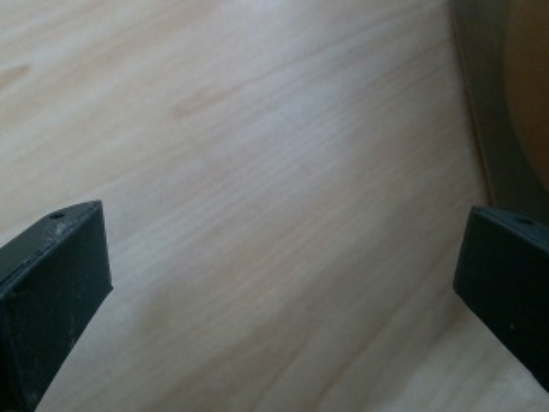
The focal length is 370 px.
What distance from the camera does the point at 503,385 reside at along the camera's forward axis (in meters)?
0.119

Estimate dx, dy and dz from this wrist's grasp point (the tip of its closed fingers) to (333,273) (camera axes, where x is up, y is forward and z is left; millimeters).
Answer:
(-15, 11, -18)

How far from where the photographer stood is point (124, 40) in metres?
0.151

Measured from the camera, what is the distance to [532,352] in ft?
0.254

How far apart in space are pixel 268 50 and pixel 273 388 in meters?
0.128

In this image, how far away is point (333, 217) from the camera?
132 millimetres

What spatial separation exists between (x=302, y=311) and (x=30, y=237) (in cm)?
8.1

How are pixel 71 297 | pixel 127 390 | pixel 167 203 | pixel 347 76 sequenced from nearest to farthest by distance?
1. pixel 71 297
2. pixel 127 390
3. pixel 167 203
4. pixel 347 76

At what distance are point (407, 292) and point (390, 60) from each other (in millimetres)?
96

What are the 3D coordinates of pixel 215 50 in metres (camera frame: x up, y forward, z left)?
(0.065, 0.153, 0.025)

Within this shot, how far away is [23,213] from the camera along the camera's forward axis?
12.1cm

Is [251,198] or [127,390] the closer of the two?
[127,390]

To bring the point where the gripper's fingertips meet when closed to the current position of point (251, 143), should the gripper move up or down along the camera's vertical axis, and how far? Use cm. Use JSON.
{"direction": "up", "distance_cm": 3.1}

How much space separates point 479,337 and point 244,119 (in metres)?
0.109

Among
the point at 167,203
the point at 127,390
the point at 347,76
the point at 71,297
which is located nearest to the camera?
the point at 71,297

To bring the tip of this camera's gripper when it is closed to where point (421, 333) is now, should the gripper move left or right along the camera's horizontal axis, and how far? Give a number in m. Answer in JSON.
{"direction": "right", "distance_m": 0.045}

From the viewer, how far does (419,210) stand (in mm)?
137

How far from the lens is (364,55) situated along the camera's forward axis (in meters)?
0.160

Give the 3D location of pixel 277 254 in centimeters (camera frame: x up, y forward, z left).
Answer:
(-1.6, 12.5, -0.1)

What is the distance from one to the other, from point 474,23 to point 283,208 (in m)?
0.126

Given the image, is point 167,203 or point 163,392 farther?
point 167,203

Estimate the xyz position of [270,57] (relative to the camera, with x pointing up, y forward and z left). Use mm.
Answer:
(62, 155, 2)

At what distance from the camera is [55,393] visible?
4.08 inches

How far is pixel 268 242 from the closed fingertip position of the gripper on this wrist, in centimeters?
1.4

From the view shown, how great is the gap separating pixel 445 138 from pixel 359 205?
0.046 metres

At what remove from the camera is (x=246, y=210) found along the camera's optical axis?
13.0 centimetres

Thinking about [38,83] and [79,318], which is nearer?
[79,318]
